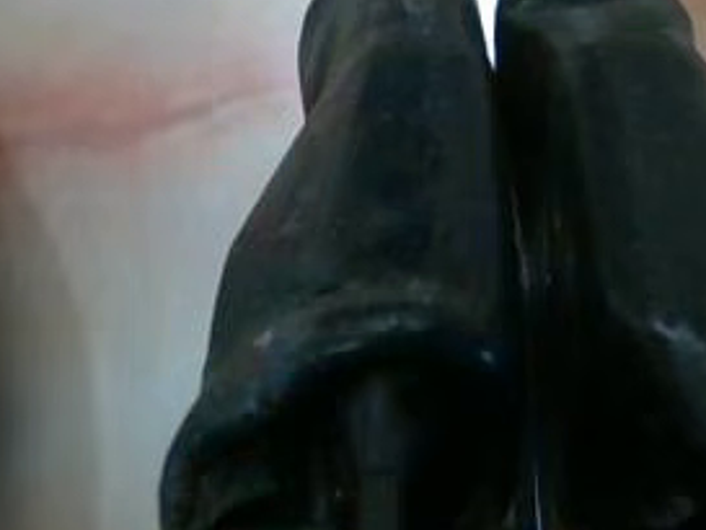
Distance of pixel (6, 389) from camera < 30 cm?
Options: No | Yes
Yes
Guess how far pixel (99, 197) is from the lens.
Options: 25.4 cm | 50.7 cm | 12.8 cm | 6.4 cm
12.8 cm
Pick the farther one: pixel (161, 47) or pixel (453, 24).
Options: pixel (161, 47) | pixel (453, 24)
pixel (161, 47)
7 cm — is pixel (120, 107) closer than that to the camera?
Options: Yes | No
No
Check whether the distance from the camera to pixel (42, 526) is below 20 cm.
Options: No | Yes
Yes
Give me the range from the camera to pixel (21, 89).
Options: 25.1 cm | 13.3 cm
13.3 cm
